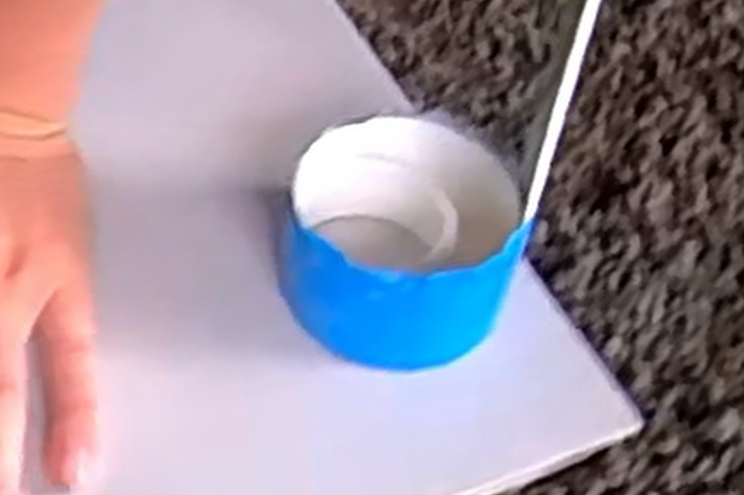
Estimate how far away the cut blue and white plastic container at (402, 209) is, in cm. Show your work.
Opposite edges: (402, 115), (402, 373)
True span ≈ 8.3 cm
Span in the image = 373 - 115 = 258 px
Focal length ≈ 1370 px
Depth = focal length * true span / span in the image = 1370 * 8.3 / 258 = 44.1 cm
